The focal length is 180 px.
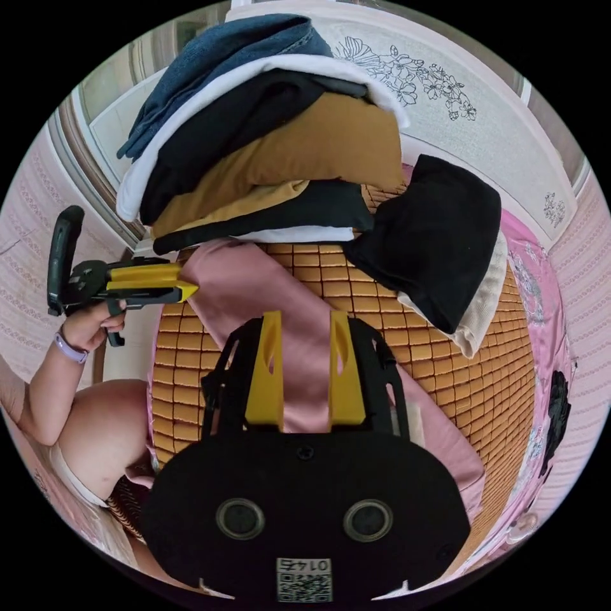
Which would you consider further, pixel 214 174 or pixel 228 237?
pixel 228 237

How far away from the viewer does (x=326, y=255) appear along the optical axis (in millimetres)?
258

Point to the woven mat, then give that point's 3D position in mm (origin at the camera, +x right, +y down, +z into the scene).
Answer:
(445,395), at (208, 126, 202)

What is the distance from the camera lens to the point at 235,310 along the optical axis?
8.21 inches

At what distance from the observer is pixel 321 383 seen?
19.0 cm

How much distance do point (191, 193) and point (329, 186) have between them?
15.3 centimetres

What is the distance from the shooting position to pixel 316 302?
21.9 cm

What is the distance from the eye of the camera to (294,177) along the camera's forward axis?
0.116 metres

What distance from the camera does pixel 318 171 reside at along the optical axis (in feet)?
0.359

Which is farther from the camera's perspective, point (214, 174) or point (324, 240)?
point (324, 240)

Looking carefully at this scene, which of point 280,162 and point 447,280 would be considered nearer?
point 280,162

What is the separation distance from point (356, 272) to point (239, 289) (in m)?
0.166

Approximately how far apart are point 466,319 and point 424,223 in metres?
0.157

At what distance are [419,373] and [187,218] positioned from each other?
1.159 feet

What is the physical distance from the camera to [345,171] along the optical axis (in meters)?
0.109

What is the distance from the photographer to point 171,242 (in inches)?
8.43

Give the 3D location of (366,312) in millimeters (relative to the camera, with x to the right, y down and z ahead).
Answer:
(81, 2, 234)

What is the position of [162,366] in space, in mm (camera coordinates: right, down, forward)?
(-203, 77, 194)
